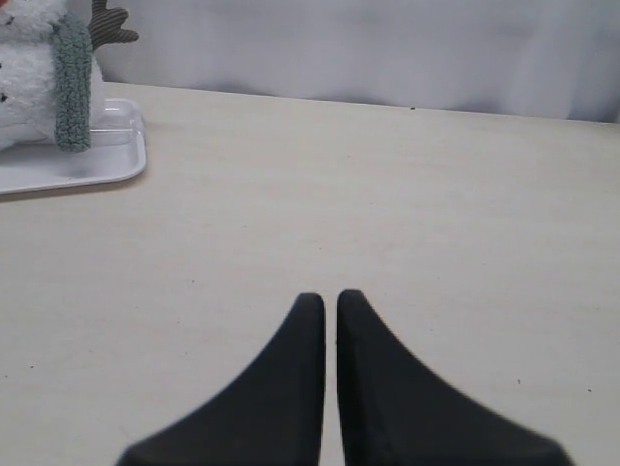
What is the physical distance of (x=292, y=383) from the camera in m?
0.076

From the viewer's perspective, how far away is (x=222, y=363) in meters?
0.329

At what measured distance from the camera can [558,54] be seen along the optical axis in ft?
2.197

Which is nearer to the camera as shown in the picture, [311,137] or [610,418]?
[610,418]

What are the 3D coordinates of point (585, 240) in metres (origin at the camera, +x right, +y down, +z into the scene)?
(0.268, 0.007, 0.483)

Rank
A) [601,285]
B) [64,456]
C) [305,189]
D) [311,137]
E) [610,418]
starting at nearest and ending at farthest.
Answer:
[64,456]
[610,418]
[601,285]
[305,189]
[311,137]

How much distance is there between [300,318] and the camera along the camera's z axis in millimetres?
101

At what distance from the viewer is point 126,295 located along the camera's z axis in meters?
0.368

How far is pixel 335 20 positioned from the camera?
0.647 meters

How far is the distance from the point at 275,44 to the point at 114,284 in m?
0.431

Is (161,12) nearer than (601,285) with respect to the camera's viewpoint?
No

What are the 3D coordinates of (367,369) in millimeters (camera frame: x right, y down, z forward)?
(9, 22, 80)

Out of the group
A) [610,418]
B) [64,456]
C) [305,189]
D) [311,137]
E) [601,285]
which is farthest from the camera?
[311,137]

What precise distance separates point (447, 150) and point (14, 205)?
47.7 centimetres

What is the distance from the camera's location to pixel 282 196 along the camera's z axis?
495mm

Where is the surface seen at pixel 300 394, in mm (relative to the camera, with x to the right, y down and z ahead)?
(-1, 23, 73)

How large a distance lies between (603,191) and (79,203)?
562 mm

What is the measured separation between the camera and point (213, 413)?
0.220ft

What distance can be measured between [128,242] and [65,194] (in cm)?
9.9

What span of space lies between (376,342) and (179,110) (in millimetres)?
603

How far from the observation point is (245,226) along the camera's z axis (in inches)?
17.70

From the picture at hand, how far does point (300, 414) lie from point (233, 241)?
370 millimetres

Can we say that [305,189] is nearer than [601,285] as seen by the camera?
No
